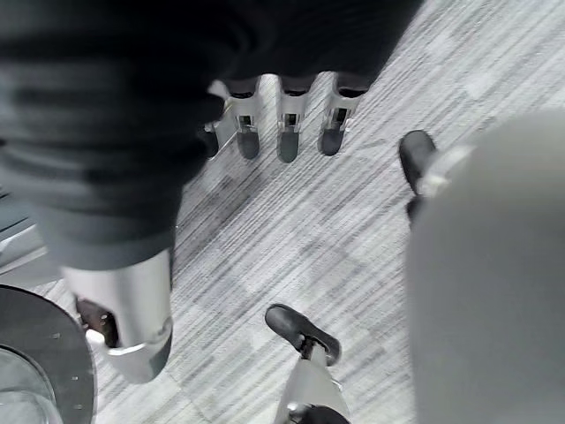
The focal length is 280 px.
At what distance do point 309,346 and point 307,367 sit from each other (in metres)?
0.145

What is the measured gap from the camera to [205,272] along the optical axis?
0.678 m

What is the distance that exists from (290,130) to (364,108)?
44.4cm

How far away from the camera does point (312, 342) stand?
60.4cm

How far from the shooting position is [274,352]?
0.661 metres

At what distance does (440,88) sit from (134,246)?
26.37 inches

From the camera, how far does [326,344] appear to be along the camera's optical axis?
63.3 centimetres

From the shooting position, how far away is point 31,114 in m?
0.045

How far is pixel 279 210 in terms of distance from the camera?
0.630 meters

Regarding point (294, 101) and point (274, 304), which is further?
point (274, 304)

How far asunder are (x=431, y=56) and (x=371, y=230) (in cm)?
36.0

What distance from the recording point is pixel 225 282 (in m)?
0.670

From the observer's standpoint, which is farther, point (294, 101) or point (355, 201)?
point (355, 201)

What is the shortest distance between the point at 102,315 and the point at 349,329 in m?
0.628

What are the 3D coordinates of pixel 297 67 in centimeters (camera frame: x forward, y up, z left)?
(7.2, 4.0, -0.7)

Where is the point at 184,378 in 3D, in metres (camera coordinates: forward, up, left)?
(0.715, -0.391, 0.217)

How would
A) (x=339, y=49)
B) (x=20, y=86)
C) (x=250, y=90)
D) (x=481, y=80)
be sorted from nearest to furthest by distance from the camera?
(x=20, y=86) → (x=339, y=49) → (x=250, y=90) → (x=481, y=80)

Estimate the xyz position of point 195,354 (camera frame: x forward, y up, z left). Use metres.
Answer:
(0.702, -0.325, 0.185)

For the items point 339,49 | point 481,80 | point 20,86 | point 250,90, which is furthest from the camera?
point 481,80

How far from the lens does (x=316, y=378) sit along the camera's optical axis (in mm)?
408

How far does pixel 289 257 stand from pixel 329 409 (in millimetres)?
333

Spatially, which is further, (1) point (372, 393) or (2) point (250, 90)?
(1) point (372, 393)

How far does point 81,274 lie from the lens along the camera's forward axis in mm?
65
